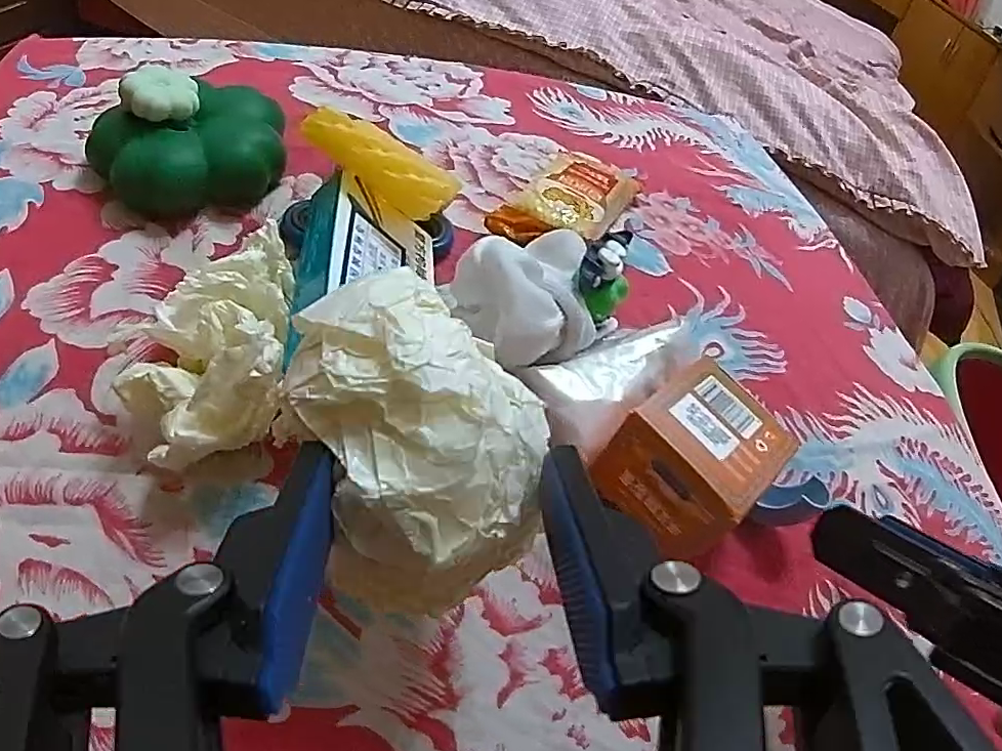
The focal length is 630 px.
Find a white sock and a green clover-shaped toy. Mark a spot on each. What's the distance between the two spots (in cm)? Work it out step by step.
White sock: pixel (519, 301), depth ≈ 18.5 cm
Green clover-shaped toy: pixel (188, 143), depth ≈ 24.1 cm
Difference across the image ≈ 14.5 cm
Depth difference = 24.1 - 18.5 = 5.6 cm
Distance = √(difference across the image² + depth difference²) = √(14.5² + 5.6²) = 15.5 cm
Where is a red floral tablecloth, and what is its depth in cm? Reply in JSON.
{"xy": [43, 543], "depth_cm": 14.4}
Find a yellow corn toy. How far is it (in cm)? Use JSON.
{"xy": [376, 160], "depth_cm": 21.4}
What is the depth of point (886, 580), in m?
0.128
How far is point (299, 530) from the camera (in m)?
0.091
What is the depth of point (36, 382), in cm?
17.9
